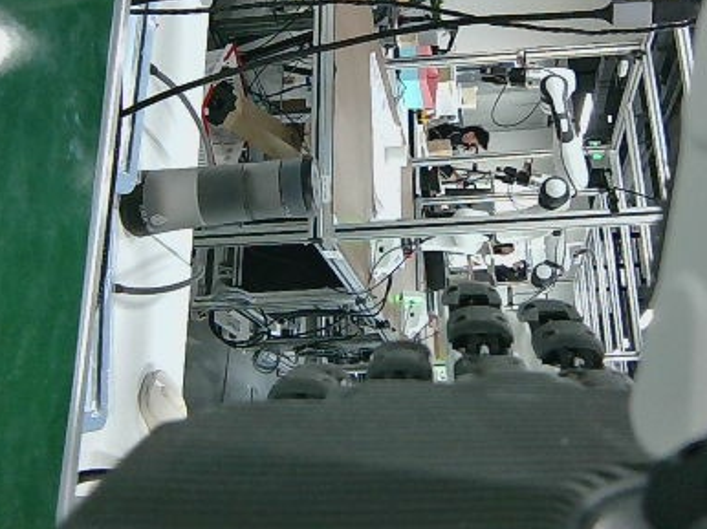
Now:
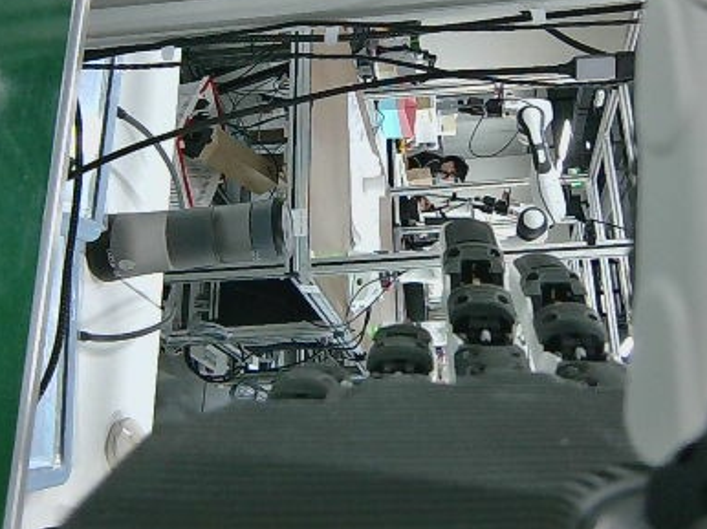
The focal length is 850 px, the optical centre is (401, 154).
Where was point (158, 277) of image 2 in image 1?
[187, 234]
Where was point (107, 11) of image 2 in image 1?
out of view
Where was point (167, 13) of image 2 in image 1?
out of view
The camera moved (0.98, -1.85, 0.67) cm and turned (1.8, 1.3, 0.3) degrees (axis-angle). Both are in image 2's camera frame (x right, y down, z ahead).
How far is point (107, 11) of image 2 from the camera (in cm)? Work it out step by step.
Match in image 1: out of view, so can't triangulate
Depth by eye ≈ 51.9 cm
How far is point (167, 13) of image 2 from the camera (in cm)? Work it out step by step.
Match in image 1: out of view, so can't triangulate
Depth by eye ≈ 51.7 cm
